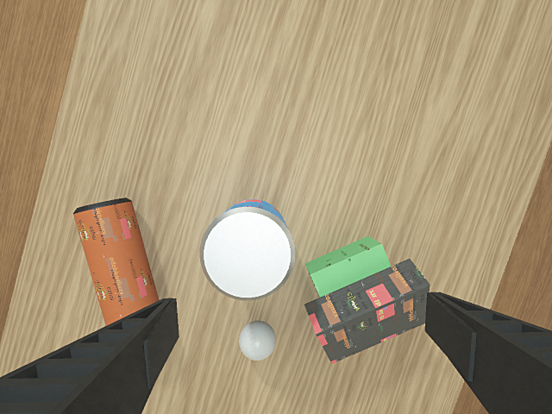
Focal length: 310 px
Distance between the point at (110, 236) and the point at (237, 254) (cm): 13.7
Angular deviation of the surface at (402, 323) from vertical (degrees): 52
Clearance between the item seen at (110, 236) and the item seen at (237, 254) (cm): 7.4
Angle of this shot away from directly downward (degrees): 5
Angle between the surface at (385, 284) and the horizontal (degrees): 52
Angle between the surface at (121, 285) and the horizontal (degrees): 19
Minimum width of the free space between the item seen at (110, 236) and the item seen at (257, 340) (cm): 8.3
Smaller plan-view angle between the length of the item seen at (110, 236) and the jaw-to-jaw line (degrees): 78
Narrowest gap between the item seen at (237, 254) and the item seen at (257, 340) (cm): 5.7
